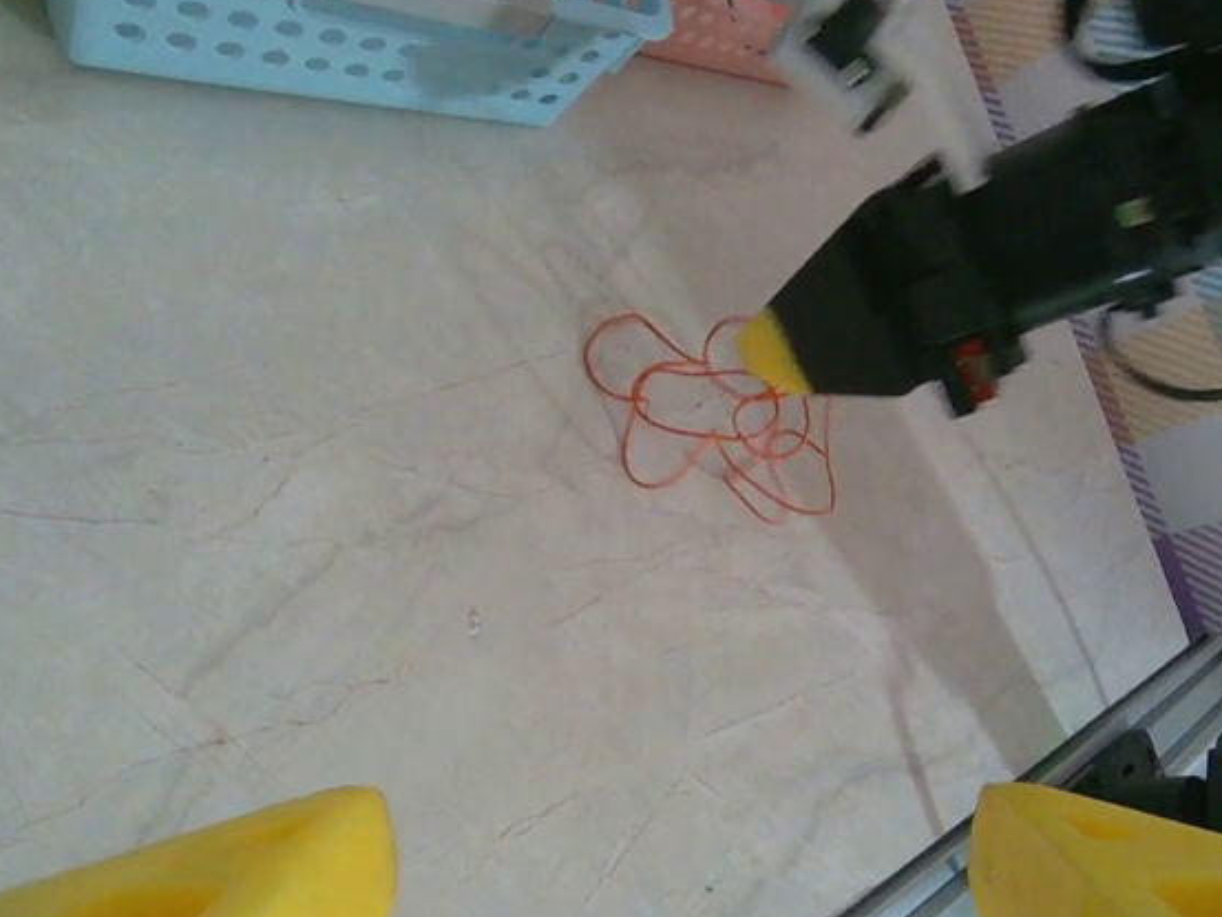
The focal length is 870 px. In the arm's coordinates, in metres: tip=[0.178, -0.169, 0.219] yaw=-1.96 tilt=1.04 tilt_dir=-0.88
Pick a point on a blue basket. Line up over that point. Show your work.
Blue basket: at (538, 34)
Where the gripper would land: (219, 858)
Error right in the image: about 0.037 m
Error up in the image: about 0.273 m
Image right, in the arm's axes = (cos(yaw), sin(yaw)) = (cos(-1.96), sin(-1.96)) = (-0.379, -0.925)
Image up, in the arm's axes = (-sin(yaw), cos(yaw)) = (0.925, -0.379)
Move = error right * image right + error up * image up = 0.037 * (-0.379, -0.925) + 0.273 * (0.925, -0.379) = (0.239, -0.138) m
New position = tip + move = (0.178, -0.169) + (0.239, -0.138) = (0.417, -0.307) m
Length of the move = sqrt(0.239^2 + (-0.138)^2) = 0.276 m
Lined up already (within 0.02 m)? 0.276 >= 0.02, so no
